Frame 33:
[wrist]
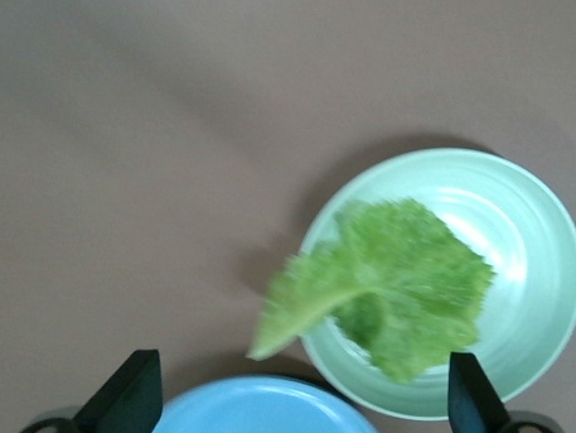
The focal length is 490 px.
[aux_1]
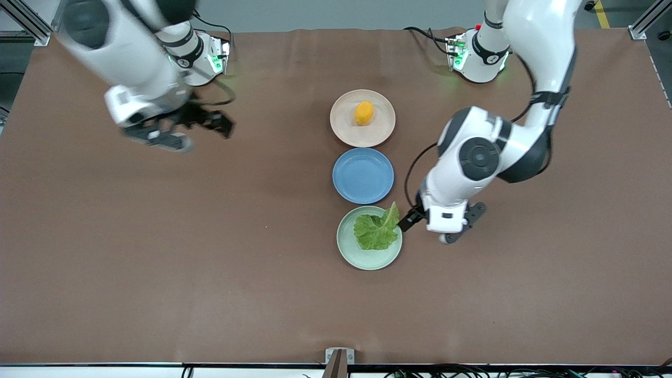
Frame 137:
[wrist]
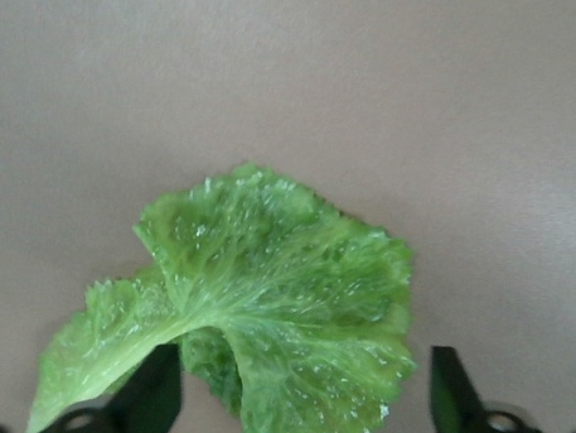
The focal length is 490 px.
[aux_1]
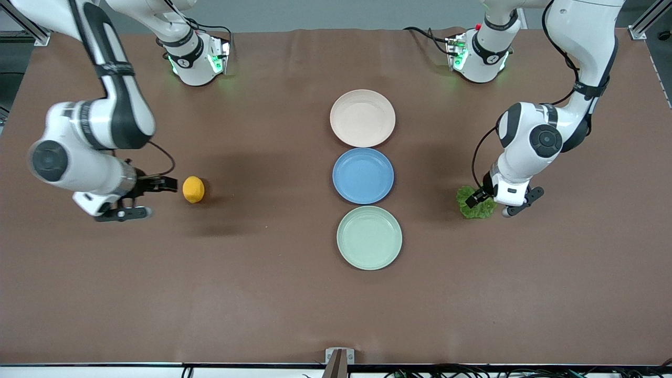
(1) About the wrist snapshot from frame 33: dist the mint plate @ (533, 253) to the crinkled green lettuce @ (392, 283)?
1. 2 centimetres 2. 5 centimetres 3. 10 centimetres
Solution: 3
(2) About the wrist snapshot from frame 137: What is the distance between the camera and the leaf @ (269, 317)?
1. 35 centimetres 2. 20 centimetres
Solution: 2
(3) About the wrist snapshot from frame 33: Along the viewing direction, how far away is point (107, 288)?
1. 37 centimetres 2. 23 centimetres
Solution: 1
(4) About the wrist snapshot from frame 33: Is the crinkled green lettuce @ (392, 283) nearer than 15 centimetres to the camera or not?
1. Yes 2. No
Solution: 2
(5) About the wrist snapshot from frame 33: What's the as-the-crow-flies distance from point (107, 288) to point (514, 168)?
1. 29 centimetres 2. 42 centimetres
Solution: 1
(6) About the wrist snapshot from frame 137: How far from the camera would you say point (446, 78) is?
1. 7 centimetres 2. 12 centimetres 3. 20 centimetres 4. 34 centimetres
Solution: 3
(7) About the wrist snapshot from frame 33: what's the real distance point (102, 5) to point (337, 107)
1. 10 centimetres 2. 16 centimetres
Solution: 2
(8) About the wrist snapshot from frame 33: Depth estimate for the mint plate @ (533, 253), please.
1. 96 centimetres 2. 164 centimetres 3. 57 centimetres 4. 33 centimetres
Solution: 4
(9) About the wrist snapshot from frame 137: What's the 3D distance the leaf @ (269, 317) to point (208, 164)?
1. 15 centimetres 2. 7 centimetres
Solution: 2
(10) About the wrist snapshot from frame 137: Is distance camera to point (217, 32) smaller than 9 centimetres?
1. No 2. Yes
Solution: 1
